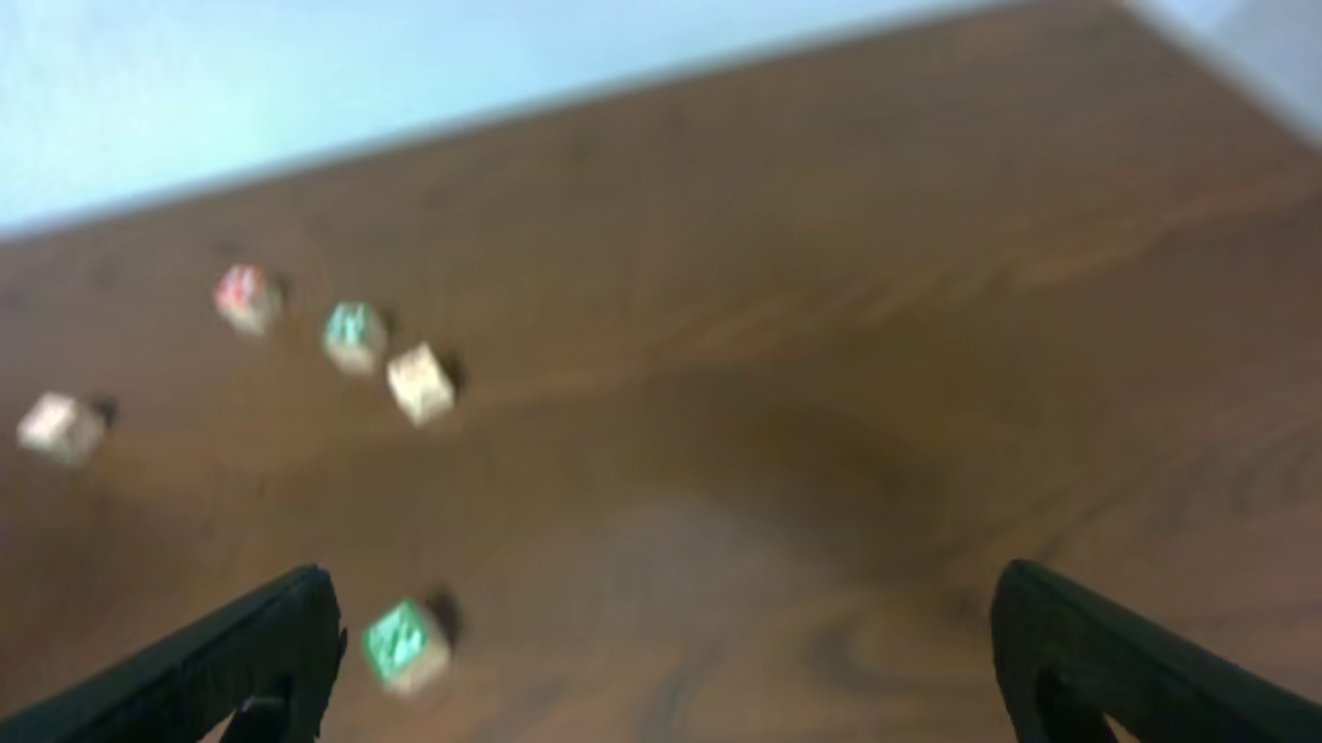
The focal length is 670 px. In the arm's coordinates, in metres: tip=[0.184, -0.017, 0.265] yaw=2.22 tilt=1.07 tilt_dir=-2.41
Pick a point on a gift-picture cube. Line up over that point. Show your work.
Gift-picture cube: pixel (356, 329)
Spot straight below the gripper: below the picture
Offset right in the picture ≈ -0.251 m
Offset up in the picture ≈ 0.275 m
Picture right, in the arm's axes = (cos(yaw), sin(yaw)) = (cos(2.22), sin(2.22)) = (-0.605, 0.797)
Picture up, in the arm's axes = (-sin(yaw), cos(yaw)) = (-0.797, -0.605)
Move = offset right × picture right + offset up × picture up = -0.251 × (-0.605, 0.797) + 0.275 × (-0.797, -0.605) = (-0.067, -0.366) m
Goal = tip + move = (0.184, -0.017) + (-0.067, -0.366) = (0.117, -0.383) m
Distance to move = √((-0.067)² + (-0.366)²) = 0.372 m
Already lined up (within 0.02 m)? 0.372 ≥ 0.02, so no
